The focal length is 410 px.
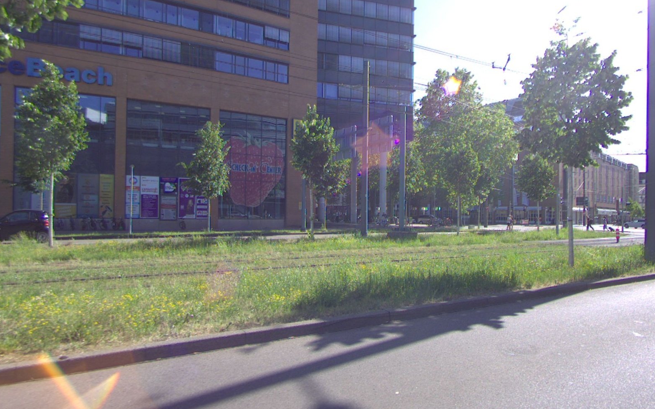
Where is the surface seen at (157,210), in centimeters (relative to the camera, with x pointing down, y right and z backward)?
(50, -1451, -3468)

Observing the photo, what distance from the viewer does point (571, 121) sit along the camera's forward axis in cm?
981

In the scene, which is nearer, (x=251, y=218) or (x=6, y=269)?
(x=6, y=269)

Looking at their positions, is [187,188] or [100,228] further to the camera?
[187,188]

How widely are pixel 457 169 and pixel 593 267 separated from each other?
16.8 meters

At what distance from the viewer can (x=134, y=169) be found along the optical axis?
33849 millimetres

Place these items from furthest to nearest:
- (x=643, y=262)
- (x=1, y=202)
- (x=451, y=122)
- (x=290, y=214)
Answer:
(x=451, y=122) > (x=290, y=214) > (x=1, y=202) > (x=643, y=262)

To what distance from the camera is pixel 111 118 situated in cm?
3303

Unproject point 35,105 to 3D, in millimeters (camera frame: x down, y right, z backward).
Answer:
(-3472, -10690, -14764)

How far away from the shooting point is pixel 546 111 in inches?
407

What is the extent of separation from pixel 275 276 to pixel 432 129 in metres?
50.6

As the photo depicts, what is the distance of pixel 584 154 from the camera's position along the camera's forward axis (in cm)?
983

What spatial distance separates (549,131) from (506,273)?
4.41 metres

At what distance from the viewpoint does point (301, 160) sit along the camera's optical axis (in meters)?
20.4

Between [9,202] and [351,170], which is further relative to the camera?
[351,170]

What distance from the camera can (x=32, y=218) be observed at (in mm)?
18582

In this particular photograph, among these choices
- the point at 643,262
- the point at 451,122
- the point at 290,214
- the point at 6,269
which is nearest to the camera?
the point at 6,269

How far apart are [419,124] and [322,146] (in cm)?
4885

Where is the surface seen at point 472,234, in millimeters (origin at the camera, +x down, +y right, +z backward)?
(1660, 8319, -23755)

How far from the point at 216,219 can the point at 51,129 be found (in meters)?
23.3

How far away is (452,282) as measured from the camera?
23.0 ft

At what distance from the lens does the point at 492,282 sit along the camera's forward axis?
294 inches

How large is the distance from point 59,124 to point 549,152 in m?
16.2
